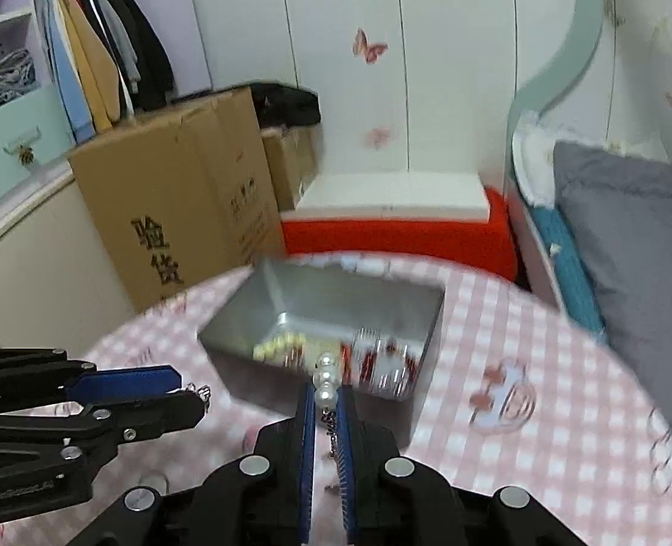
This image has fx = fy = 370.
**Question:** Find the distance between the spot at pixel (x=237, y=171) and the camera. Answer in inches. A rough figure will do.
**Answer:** 35 in

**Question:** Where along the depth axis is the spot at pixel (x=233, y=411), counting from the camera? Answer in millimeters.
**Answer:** 252 mm

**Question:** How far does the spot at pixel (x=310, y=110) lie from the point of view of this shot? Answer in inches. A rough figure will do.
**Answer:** 46 in

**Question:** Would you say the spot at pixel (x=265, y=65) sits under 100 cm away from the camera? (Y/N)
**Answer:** N

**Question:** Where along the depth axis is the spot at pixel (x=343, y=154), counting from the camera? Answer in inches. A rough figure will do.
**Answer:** 55 in

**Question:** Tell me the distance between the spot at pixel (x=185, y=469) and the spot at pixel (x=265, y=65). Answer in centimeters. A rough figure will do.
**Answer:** 136 cm

